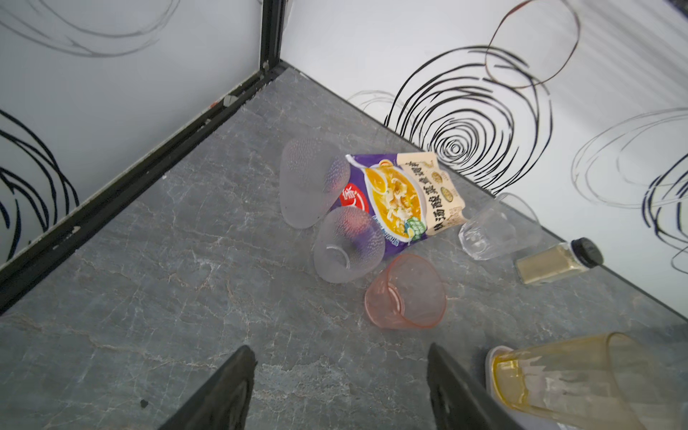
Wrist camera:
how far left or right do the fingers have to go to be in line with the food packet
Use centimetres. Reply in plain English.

The left-right offset of the food packet with respect to the end effector is 10.0 centimetres right.

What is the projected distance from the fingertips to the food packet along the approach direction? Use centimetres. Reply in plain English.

The forward distance from the fingertips along the tool axis to the food packet is 31.5 centimetres.

